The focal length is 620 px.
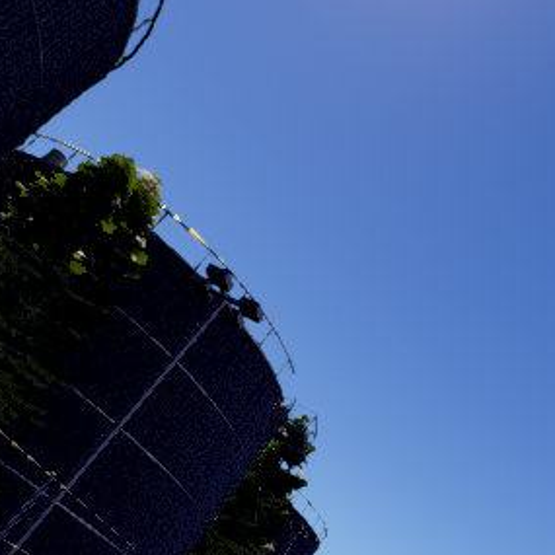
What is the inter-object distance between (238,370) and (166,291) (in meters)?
4.29

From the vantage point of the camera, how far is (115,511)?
69.3ft

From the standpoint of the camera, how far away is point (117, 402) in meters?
21.5

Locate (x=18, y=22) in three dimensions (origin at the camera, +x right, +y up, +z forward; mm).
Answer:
(-4624, 4431, 12784)

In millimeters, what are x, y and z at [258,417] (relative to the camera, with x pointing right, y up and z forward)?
(-780, -6233, 26415)

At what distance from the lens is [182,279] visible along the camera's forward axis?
77.6 ft

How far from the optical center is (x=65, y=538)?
65.3 ft

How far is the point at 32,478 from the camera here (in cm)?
1964

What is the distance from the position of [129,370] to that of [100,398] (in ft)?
4.49

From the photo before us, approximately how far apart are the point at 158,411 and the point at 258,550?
17.8 metres

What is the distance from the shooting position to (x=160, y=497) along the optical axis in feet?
73.8

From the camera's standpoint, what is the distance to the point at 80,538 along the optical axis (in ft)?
66.5

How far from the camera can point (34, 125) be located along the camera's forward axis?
16.2 m

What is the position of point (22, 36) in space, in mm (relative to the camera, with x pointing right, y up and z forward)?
(-4668, 4290, 13050)

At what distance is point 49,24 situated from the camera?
13.5m
